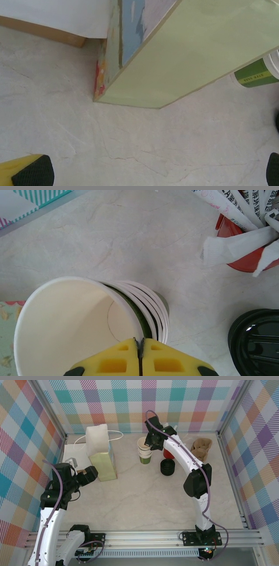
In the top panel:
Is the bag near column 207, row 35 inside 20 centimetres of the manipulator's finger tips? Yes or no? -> Yes
